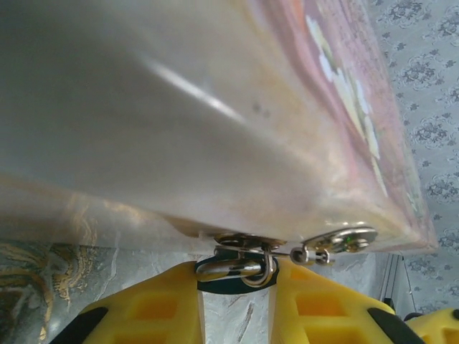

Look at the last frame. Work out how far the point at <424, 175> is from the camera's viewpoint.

about 56.1 cm

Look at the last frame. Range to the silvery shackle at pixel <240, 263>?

about 8.2 cm

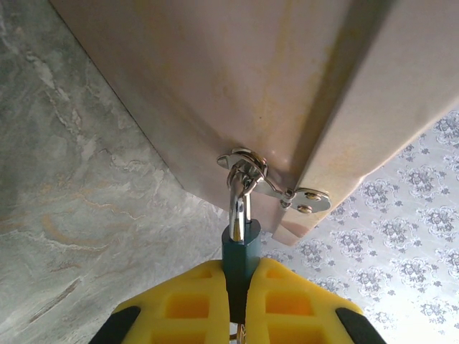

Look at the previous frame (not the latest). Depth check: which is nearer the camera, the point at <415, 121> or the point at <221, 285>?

the point at <221, 285>

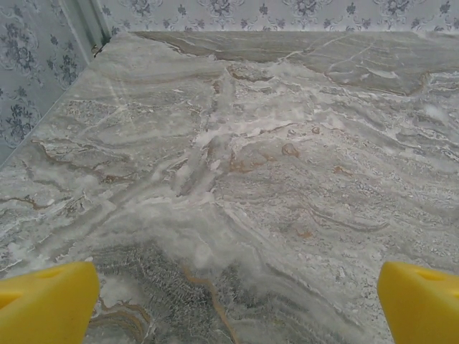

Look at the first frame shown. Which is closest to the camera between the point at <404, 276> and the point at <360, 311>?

the point at <360, 311>

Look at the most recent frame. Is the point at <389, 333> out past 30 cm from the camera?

no

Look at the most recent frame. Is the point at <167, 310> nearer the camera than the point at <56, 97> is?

yes

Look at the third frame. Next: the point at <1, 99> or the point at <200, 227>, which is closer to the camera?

the point at <200, 227>

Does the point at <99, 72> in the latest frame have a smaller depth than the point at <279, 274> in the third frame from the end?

no

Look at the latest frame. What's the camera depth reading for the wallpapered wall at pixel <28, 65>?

about 33.3 cm

